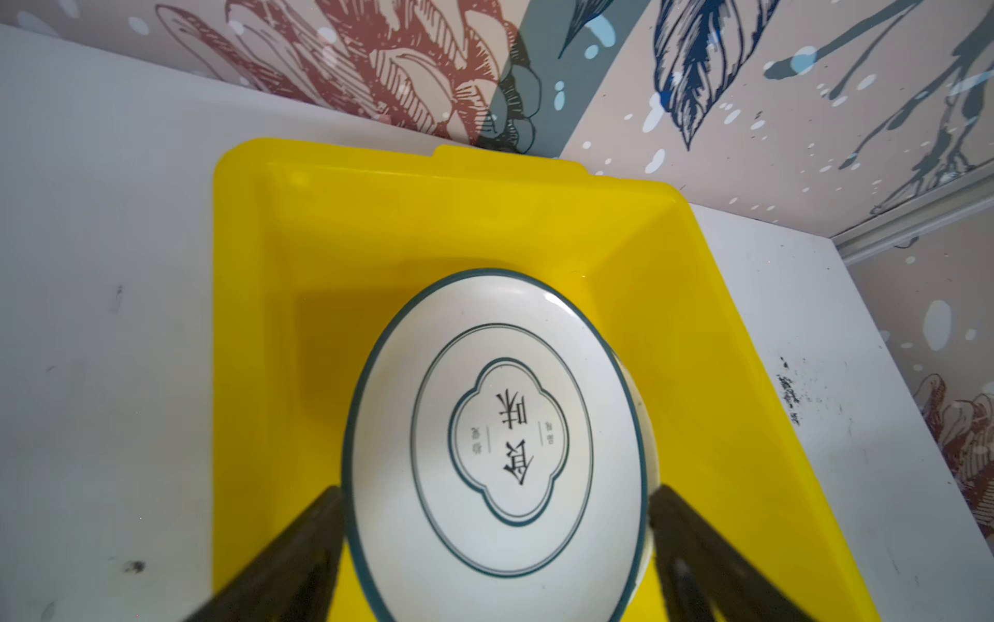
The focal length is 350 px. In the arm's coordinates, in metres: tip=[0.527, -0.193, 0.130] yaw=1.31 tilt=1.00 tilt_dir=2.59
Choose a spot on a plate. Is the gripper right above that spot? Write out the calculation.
Plate: pixel (409, 484)
Spot straight below the gripper: (423, 502)
Offset right in the picture: about -0.007 m
Offset up in the picture: about 0.006 m
Picture right, in the arm's axes = (cos(yaw), sin(yaw)) = (cos(1.31), sin(1.31)) = (0.258, 0.966)
Picture up, in the arm's axes = (-sin(yaw), cos(yaw)) = (-0.966, 0.258)
Move = offset right * picture right + offset up * picture up = -0.007 * (0.258, 0.966) + 0.006 * (-0.966, 0.258) = (-0.008, -0.005) m
Goal = tip + move = (0.527, -0.193) + (-0.008, -0.005) = (0.519, -0.198) m
Distance to move = sqrt((-0.008)^2 + (-0.005)^2) = 0.009 m
Lined up (within 0.02 m)? 0.009 < 0.02, so yes
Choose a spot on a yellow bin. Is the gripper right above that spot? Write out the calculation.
Yellow bin: pixel (252, 376)
Spot straight below the gripper: (423, 502)
Offset right in the picture: about -0.066 m
Offset up in the picture: about 0.030 m
Picture right, in the arm's axes = (cos(yaw), sin(yaw)) = (cos(1.31), sin(1.31)) = (0.258, 0.966)
Picture up, in the arm's axes = (-sin(yaw), cos(yaw)) = (-0.966, 0.258)
Move = offset right * picture right + offset up * picture up = -0.066 * (0.258, 0.966) + 0.030 * (-0.966, 0.258) = (-0.046, -0.056) m
Goal = tip + move = (0.527, -0.193) + (-0.046, -0.056) = (0.481, -0.249) m
Distance to move = sqrt((-0.046)^2 + (-0.056)^2) = 0.072 m
Lined up (within 0.02 m)? 0.072 >= 0.02, so no
